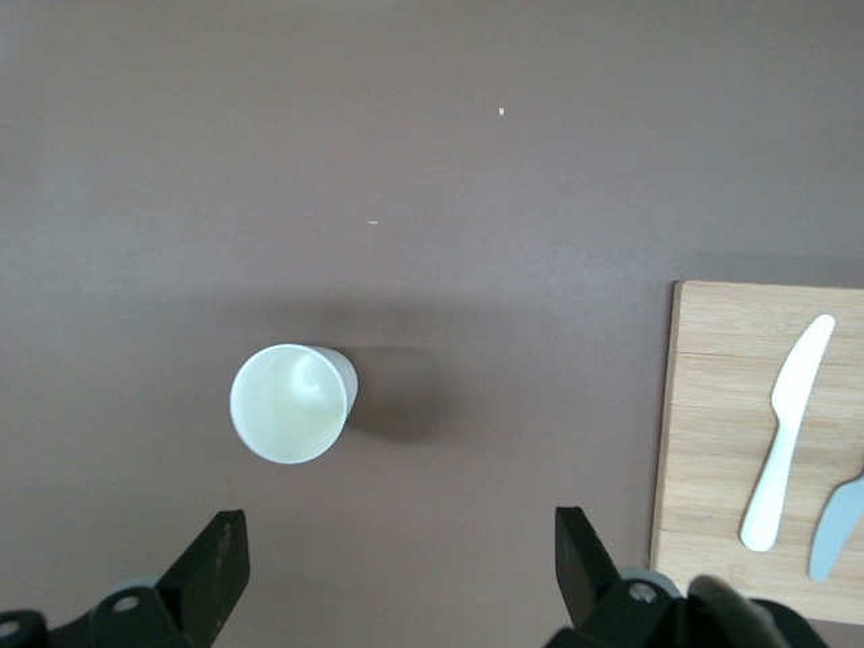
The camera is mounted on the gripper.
Query: If the robot kept only the left half of the image, would the part of the wooden cutting board near [736, 331] still be visible?
Result: no
Query: Once the photo is flipped left to right, which side of the frame holds the white cup near [292, 390], left or right?
Result: right
